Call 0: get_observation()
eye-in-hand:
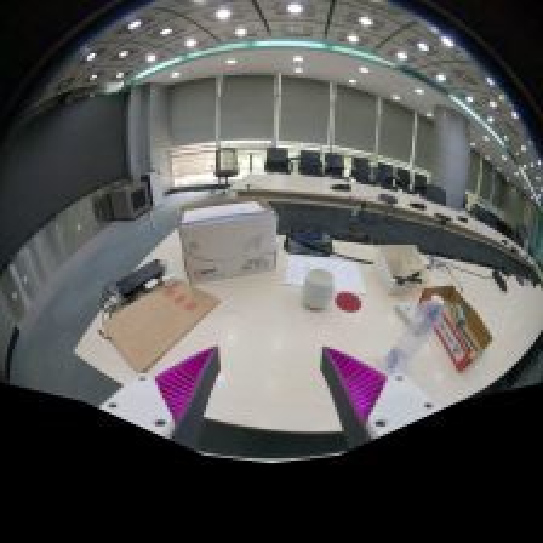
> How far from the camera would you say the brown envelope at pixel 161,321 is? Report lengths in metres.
0.55 m
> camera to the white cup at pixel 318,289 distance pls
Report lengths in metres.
0.58 m
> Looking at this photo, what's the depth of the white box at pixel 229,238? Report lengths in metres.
0.65 m
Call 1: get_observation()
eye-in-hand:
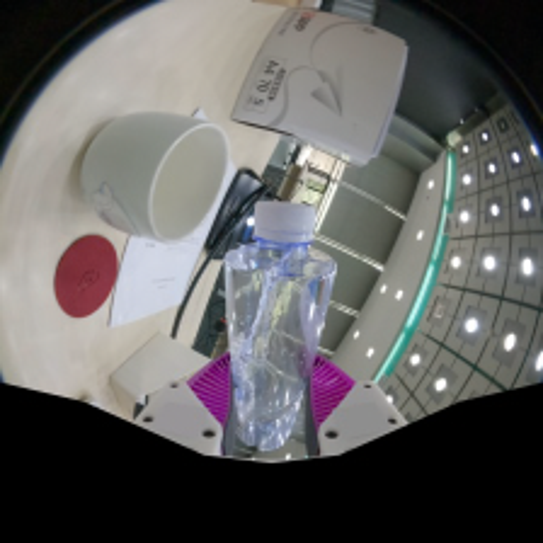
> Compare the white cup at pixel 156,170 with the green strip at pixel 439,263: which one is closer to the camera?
the white cup
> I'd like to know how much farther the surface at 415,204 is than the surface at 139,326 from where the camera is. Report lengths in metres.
3.63 m
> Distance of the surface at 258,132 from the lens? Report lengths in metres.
0.38 m
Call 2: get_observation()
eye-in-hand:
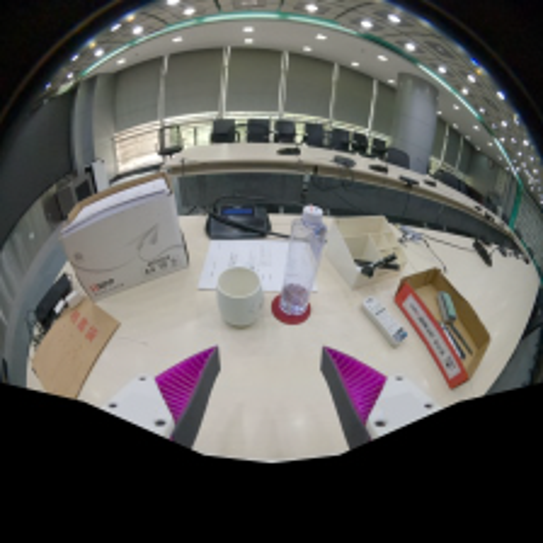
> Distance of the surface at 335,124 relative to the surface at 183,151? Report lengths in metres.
4.40 m
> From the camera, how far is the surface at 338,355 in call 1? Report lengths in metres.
4.99 m
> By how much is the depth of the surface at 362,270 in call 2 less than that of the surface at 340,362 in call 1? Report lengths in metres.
4.14 m
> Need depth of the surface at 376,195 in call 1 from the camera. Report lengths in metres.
4.33 m
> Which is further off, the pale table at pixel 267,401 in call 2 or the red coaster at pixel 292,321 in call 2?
the red coaster
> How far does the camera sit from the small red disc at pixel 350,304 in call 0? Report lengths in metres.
0.65 m
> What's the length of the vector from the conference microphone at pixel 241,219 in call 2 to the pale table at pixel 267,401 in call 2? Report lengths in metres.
0.55 m
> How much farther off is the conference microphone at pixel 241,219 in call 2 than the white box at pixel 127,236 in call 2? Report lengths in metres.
0.30 m
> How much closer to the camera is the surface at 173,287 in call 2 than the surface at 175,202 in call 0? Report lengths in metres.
3.45 m
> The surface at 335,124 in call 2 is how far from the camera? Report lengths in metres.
4.35 m
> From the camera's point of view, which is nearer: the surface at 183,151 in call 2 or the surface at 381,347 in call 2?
the surface at 381,347 in call 2
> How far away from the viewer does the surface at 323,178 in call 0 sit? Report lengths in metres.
2.52 m
